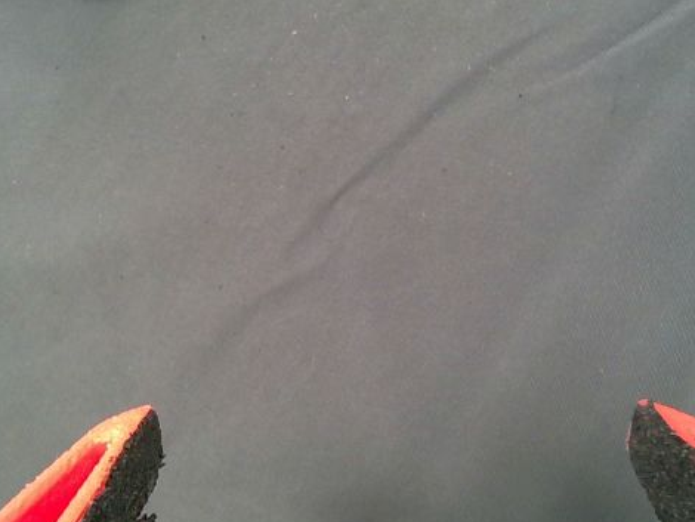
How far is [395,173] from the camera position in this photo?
0.649ft

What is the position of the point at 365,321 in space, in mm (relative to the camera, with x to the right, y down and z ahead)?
(6, 21, 194)

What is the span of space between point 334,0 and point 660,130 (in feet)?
0.392

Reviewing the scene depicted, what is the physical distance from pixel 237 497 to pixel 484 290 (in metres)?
0.111

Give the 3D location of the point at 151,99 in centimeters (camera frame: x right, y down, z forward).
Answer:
(-7.2, -5.9, 21.1)

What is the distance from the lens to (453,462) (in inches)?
7.33

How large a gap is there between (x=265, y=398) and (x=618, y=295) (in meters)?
0.123

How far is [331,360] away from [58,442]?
0.105m

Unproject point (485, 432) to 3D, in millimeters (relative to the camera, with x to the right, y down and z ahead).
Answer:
(46, 57, 186)

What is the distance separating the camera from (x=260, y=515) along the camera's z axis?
19.2cm

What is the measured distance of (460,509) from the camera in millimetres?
184

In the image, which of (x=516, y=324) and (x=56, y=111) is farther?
(x=56, y=111)

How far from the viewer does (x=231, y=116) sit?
0.206 metres

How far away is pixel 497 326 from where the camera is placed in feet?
0.620

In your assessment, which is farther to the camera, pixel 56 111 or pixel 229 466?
pixel 56 111

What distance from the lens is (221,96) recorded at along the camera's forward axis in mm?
208

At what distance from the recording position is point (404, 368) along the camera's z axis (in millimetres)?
191

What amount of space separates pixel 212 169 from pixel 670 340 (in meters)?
0.165

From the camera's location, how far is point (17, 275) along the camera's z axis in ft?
0.689

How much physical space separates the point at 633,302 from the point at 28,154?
22.2 cm

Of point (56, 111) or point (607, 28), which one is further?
point (56, 111)
